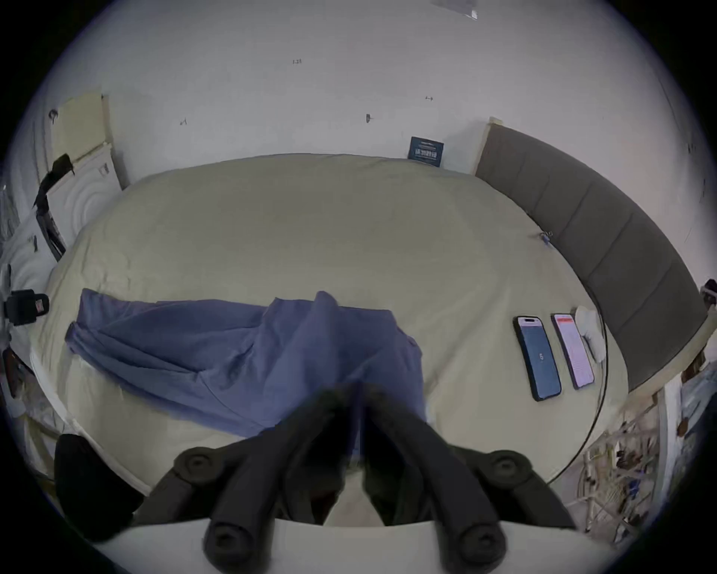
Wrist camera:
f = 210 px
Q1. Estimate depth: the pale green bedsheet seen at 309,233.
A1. 38.9 cm

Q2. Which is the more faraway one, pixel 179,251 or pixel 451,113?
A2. pixel 451,113

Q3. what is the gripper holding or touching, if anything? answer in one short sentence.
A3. it seems to be touching the blue cloth on the bed.

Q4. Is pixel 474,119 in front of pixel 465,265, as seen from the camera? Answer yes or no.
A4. no

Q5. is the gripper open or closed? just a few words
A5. closed, or nearly so

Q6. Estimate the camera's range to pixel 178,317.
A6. 20.0 cm

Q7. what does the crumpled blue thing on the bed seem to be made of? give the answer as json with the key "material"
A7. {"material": "fabric"}

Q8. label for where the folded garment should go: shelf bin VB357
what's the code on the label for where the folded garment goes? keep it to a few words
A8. VB357

